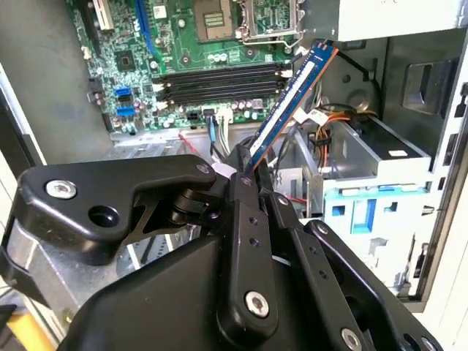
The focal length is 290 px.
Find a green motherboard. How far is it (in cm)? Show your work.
Location: (171, 63)
Opposite edges: (88, 67), (287, 67)
Apparent size = 287 − 88 = 199 px
Actual size ≈ 23.5 cm
Depth = focal length × actual size / apparent size = 290 × 23.5 / 199 = 34.2 cm
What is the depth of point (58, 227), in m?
0.062
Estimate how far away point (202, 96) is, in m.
0.349
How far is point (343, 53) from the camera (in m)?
0.334
